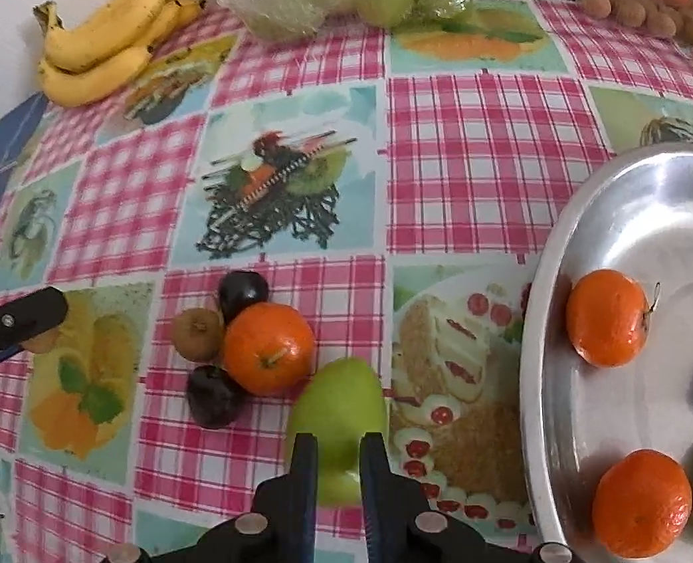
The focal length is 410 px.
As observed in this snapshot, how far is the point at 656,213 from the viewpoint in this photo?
15.6cm

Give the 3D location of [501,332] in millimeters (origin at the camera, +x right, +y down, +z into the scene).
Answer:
(65, 20, 162)

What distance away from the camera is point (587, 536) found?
10.9cm

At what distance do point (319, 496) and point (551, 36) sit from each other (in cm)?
31.3

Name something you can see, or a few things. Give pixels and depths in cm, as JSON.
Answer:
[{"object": "silver bowl", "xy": [541, 363], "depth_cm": 12.3}, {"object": "brown fruit", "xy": [197, 333], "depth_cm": 17.0}]

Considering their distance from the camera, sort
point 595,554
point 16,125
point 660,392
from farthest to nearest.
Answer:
point 16,125 → point 660,392 → point 595,554

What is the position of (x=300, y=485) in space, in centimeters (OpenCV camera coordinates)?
(-1.0, 4.6, 8.5)

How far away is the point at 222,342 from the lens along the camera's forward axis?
15.9cm

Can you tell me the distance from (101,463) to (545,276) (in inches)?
9.24

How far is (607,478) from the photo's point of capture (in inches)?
4.43

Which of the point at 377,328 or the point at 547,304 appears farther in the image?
the point at 377,328

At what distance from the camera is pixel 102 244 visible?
0.794ft

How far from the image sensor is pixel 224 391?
16.0 cm

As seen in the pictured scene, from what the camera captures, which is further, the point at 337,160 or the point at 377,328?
the point at 337,160

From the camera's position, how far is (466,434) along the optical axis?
5.88 inches

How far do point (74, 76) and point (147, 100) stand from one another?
0.424 feet

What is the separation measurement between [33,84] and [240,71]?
436mm

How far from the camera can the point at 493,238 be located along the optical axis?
180 mm
